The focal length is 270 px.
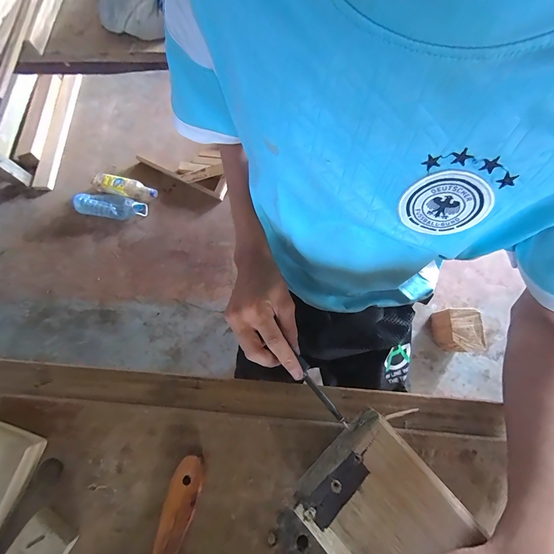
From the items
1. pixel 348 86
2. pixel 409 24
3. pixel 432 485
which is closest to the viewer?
pixel 409 24

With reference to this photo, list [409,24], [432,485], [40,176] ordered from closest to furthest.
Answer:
[409,24] < [432,485] < [40,176]

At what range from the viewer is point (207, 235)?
3.715 ft

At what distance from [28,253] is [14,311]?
25.9 centimetres

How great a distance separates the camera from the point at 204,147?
1308 millimetres

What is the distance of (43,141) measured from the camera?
1.258 metres

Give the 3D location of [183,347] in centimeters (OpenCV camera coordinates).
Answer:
(-36.8, 27.7, 106.3)

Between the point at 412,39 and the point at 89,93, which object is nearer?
the point at 412,39

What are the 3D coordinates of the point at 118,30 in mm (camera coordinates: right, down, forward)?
(-366, -570, 622)

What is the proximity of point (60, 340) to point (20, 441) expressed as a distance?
41.06 inches

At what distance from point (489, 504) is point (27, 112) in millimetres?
1886

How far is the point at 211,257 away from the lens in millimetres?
1157

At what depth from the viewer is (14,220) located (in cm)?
120.9

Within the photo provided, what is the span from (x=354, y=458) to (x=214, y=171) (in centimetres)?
116.4

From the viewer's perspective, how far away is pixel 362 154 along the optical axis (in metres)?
0.173

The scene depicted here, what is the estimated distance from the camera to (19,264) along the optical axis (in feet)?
3.849

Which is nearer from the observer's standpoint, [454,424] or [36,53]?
[454,424]

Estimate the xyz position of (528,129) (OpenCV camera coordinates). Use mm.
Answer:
(127, -74, 136)

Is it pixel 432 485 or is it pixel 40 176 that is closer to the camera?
pixel 432 485

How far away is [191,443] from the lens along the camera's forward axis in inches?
9.91

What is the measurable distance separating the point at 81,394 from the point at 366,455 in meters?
0.286

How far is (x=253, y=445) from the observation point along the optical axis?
25.2 cm

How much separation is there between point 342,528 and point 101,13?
0.965 meters
